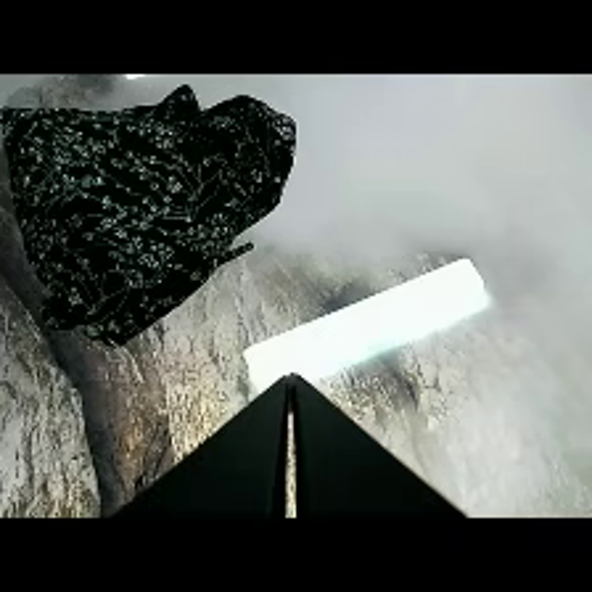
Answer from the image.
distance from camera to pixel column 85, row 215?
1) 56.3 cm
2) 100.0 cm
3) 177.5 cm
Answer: 1
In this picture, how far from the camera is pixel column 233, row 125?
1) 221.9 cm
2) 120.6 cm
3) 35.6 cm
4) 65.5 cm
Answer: 4
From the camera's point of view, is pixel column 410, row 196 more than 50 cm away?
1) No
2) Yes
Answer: 2
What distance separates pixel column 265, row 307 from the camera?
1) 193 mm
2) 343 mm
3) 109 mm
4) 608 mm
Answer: 4
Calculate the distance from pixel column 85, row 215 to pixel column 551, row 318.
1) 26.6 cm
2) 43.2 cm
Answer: 2
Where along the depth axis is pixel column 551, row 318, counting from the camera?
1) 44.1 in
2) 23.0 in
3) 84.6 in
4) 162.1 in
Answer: 2
